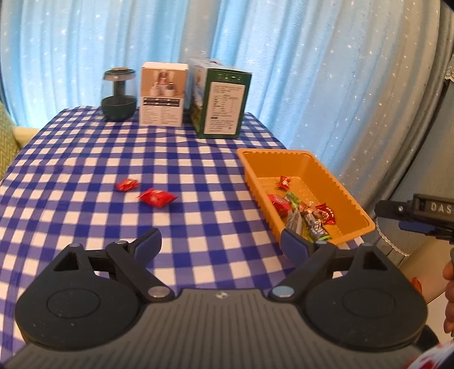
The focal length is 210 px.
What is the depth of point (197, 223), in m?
0.359
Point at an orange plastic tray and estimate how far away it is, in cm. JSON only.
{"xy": [312, 183], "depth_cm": 48.6}
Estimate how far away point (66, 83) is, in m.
0.773
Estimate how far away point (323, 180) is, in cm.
45.7
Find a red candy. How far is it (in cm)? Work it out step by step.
Pixel: (155, 197)
Edge pixels: (140, 194), (171, 201)
Span in the image = √((171 − 140)² + (201 − 194)²) = 32 px
True span ≈ 5.7 cm
Depth = focal length × true span / span in the image = 210 × 5.7 / 32 = 37.4 cm
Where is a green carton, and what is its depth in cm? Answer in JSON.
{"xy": [218, 88], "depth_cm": 51.3}
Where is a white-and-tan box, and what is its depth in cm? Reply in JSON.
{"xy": [163, 83], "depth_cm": 54.5}
